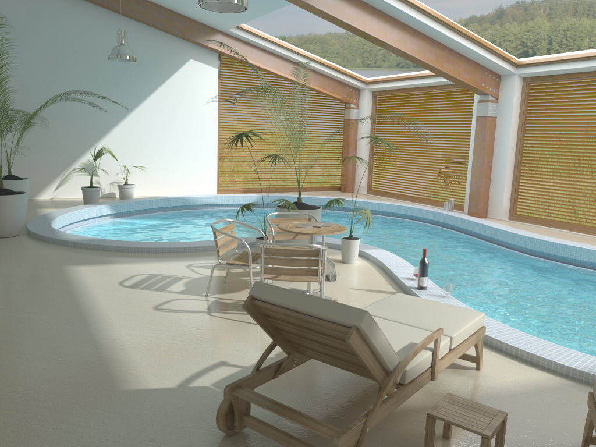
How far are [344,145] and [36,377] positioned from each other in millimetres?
12935

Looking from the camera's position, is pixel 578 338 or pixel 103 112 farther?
pixel 103 112

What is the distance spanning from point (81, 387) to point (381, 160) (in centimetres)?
1290

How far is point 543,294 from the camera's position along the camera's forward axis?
6.63 m

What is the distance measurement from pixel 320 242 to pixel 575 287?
3.56 metres

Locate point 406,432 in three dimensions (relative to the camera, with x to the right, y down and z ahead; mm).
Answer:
(614, 1180, 2918)

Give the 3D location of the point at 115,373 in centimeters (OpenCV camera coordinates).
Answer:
(-124, 102, 350)

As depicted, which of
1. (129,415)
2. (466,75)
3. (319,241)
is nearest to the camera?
(129,415)

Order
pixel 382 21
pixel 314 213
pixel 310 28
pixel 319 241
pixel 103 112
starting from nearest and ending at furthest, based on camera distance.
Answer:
pixel 314 213 < pixel 319 241 < pixel 382 21 < pixel 103 112 < pixel 310 28

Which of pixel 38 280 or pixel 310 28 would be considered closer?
pixel 38 280

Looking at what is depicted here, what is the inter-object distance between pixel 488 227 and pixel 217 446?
8.33 meters

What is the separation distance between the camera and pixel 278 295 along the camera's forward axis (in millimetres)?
2602

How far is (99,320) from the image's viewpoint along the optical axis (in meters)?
4.44

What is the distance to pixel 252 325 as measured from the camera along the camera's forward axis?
448 cm

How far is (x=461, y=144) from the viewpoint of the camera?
1261 cm

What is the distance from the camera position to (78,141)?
1193cm

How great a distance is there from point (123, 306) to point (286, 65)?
10.4m

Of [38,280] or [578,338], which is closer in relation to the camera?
[578,338]

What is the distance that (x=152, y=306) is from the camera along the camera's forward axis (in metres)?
4.86

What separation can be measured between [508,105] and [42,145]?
10.2 m

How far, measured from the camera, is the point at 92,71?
38.9 feet

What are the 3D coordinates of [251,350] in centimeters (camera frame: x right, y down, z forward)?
(-36, 97, 394)

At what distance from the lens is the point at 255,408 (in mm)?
3108
